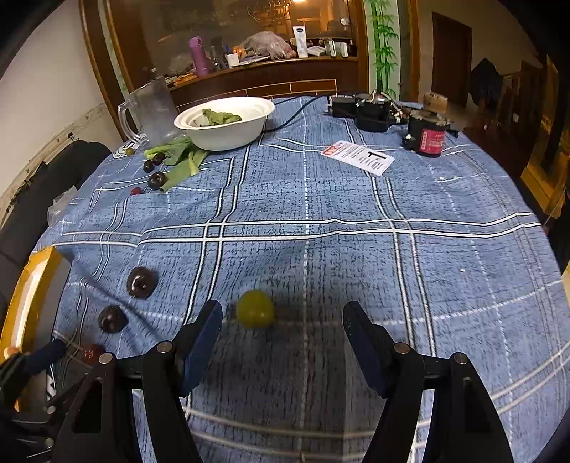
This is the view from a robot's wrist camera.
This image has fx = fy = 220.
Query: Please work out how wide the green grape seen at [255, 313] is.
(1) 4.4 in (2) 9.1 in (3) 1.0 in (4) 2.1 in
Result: (3) 1.0 in
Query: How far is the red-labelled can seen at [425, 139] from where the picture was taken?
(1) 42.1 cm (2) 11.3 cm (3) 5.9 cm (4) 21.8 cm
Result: (4) 21.8 cm
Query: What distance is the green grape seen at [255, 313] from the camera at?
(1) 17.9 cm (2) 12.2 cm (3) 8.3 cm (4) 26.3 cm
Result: (2) 12.2 cm
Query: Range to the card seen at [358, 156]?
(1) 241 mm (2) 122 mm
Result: (1) 241 mm
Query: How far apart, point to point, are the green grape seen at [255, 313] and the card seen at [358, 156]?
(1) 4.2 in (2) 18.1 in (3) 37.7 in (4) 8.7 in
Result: (4) 8.7 in
